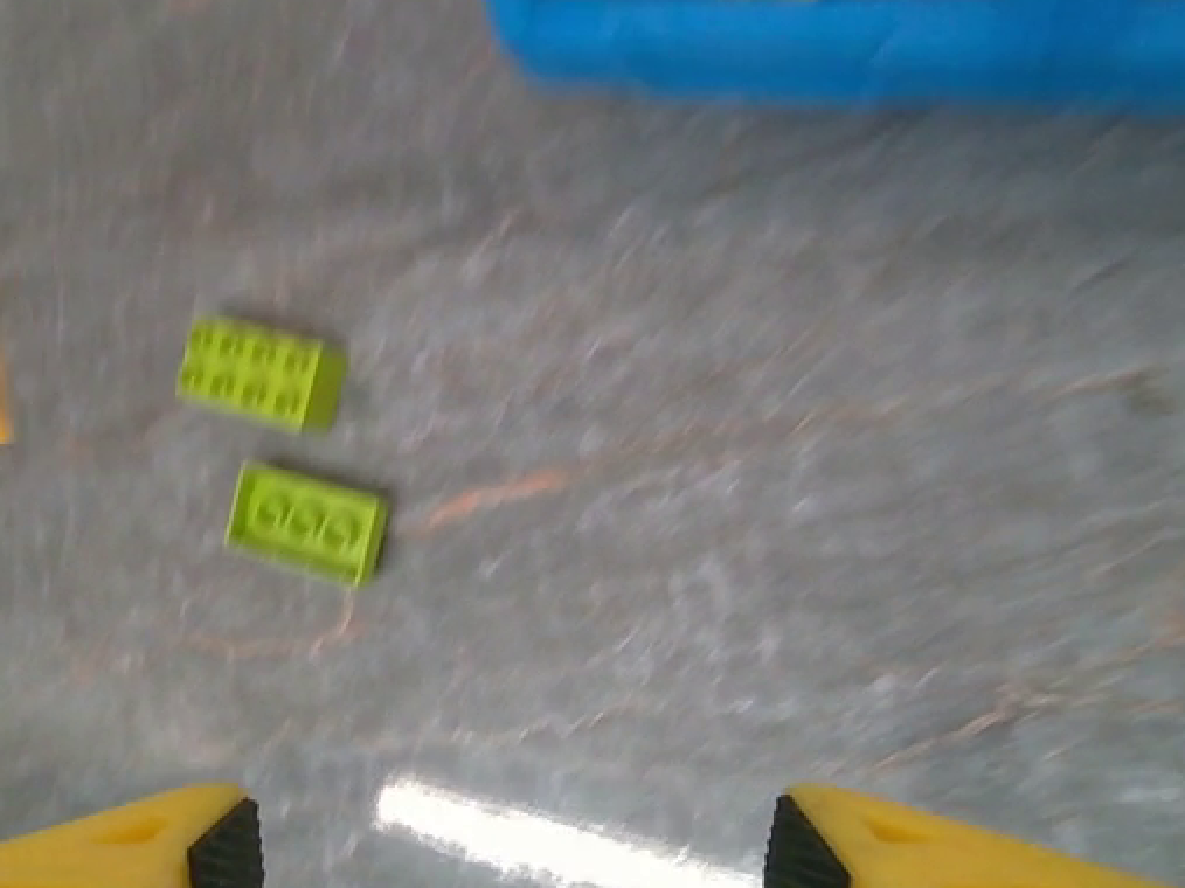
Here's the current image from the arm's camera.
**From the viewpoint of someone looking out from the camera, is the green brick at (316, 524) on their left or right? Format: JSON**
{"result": "left"}

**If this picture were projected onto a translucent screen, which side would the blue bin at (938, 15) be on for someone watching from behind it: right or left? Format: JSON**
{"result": "left"}

